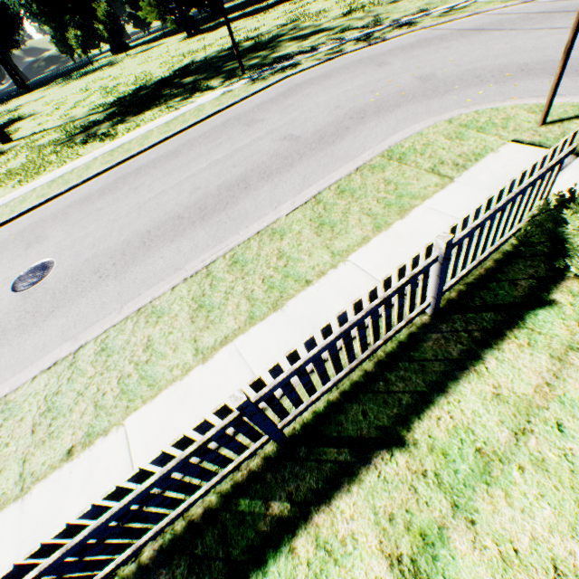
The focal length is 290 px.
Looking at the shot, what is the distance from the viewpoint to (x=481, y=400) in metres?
3.06

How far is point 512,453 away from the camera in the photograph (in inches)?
107

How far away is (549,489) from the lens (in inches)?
98.3

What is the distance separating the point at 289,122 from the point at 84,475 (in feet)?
33.3

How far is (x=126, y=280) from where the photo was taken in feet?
20.4

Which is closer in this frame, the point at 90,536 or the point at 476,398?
the point at 90,536

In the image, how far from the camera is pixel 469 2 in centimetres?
1285

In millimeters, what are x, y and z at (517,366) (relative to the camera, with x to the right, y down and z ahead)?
(2501, 847, 3170)

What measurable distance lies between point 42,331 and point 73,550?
5049 mm

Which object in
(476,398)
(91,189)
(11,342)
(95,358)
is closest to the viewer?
(476,398)

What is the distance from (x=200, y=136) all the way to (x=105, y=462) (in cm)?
1106

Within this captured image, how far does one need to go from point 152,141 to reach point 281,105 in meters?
5.53

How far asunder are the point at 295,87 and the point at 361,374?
493 inches

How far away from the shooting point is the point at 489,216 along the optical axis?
3.26 meters

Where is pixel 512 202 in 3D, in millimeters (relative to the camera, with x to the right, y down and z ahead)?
(2702, -1058, 3508)

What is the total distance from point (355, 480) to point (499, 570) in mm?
1207

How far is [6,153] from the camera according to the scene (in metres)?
19.3

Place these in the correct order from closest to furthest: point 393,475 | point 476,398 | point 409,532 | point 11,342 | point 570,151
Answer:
point 409,532 → point 393,475 → point 476,398 → point 570,151 → point 11,342

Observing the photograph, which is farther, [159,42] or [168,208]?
[159,42]

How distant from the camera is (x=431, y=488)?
2707 millimetres

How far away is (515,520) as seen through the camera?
2.44 m

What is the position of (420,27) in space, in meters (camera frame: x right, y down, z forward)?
(5.58, -11.18, 12.36)

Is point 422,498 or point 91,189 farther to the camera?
point 91,189
